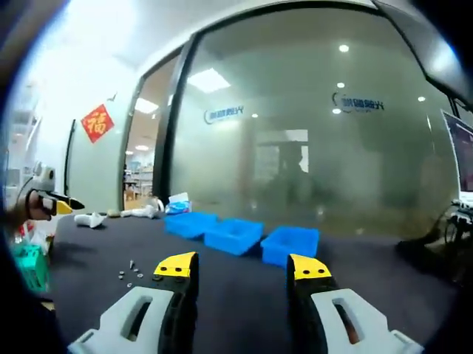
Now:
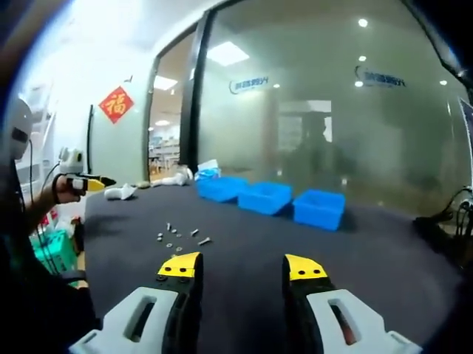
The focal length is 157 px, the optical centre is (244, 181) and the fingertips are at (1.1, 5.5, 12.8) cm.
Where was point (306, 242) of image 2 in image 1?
[276, 281]
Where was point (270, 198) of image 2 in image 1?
[238, 237]
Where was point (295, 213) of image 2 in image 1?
[263, 254]
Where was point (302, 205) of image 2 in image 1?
[272, 245]
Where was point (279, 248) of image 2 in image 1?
[250, 286]
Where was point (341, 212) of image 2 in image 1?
[315, 247]
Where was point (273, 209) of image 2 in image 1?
[240, 249]
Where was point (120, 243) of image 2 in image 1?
[85, 276]
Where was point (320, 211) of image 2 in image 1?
[291, 249]
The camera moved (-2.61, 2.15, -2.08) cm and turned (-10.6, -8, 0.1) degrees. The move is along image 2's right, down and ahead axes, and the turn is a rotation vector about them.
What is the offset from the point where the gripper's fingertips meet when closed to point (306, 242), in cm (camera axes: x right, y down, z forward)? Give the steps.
In image 1: (276, 281)
Lens distortion: too large to triangulate
Depth ≈ 26.3 cm
Right of the camera ≈ 11.6 cm
Down from the camera ≈ 11.4 cm
From the fingertips = (right, down, depth) - fingertips = (11.6, 11.4, 26.3) - (1.1, 5.5, 12.8) = (10.5, 5.9, 13.5) cm
Would the fingertips close on that exact spot? no
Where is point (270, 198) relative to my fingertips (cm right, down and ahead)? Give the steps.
In image 1: (238, 237)
Lens distortion: small
With the camera's turn undone = (238, 237) rotated by (10.6, 8, -0.1) degrees = (260, 206)
Disparity in x = 260 - 270 = -10 px
Pixels from centre = 260 - 244 = 16 px
Depth = (focal length * move right - pixels from centre * move ahead) / disparity = (157 * (-2.61) - 16 * (-2.08)) / (-10) = (-409.77 - (-33.28)) / (-10) = -376.49 / (-10) = 37.6 cm
Right of the camera ≈ 6.5 cm
Down from the camera ≈ 4.0 cm
From the fingertips = (right, down, depth) - fingertips = (6.5, 4.0, 37.6) - (1.1, 5.5, 12.8) = (5.4, -1.5, 24.8) cm
Would the fingertips close on that exact spot? no
